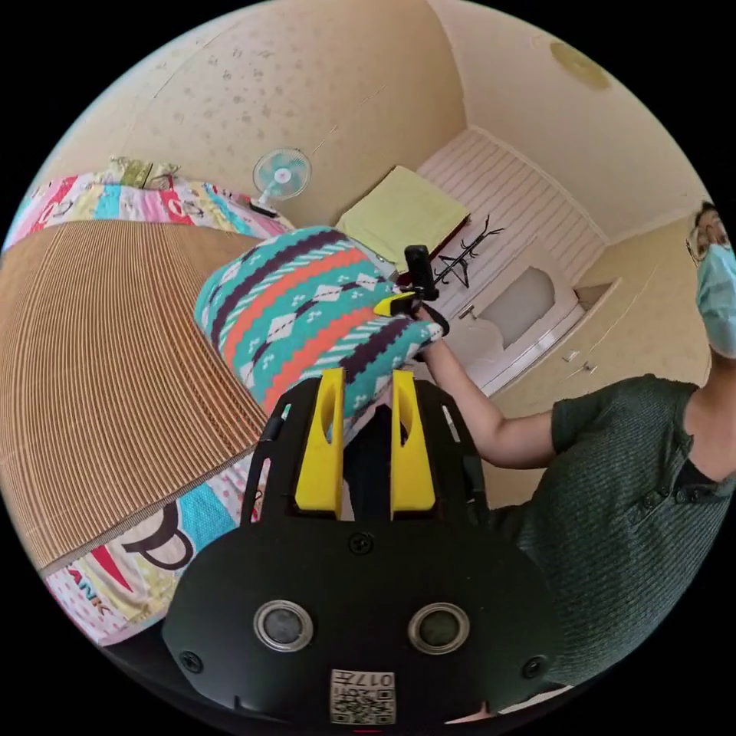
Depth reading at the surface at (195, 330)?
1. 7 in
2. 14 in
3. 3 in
2. 14 in
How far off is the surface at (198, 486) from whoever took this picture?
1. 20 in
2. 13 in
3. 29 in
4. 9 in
4. 9 in
